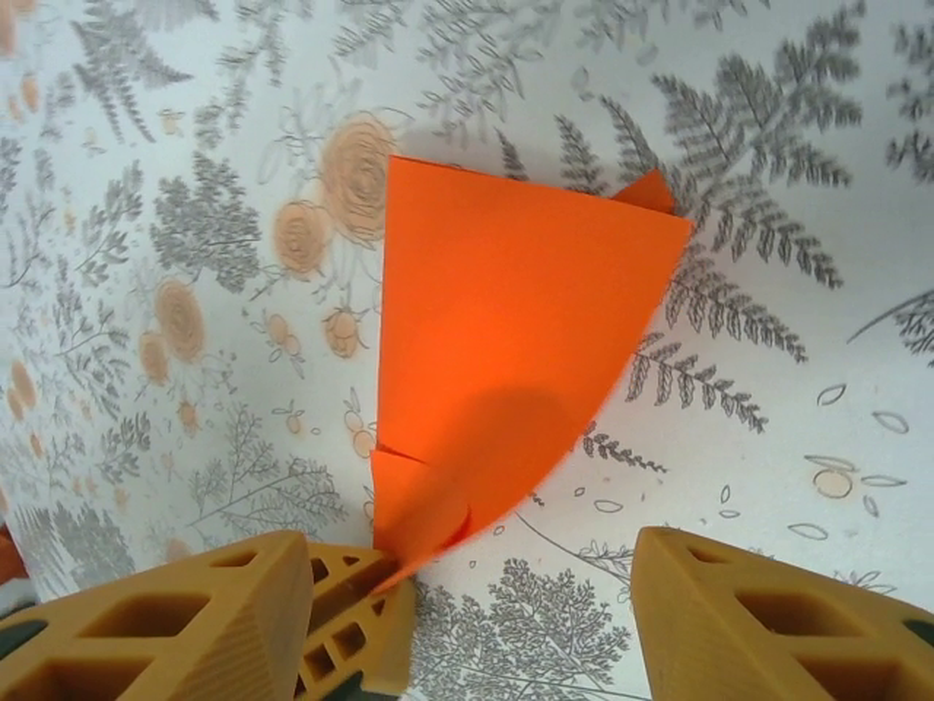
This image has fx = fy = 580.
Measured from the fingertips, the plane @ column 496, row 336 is 8.2 centimetres away.
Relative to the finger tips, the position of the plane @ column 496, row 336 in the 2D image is higher.
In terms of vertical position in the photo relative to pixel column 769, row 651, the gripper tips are further up.
